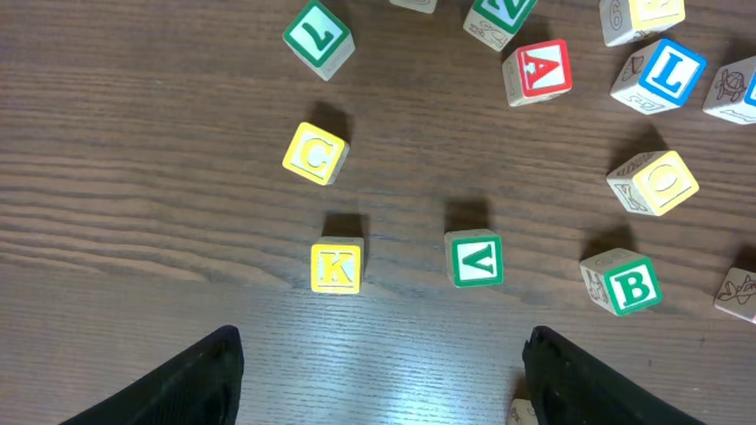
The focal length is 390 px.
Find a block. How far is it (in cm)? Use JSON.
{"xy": [663, 70], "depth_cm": 22.0}
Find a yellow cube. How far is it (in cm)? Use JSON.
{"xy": [315, 155], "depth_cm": 22.9}
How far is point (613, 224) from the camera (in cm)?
25.8
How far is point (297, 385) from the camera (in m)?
0.276
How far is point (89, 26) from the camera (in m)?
0.257
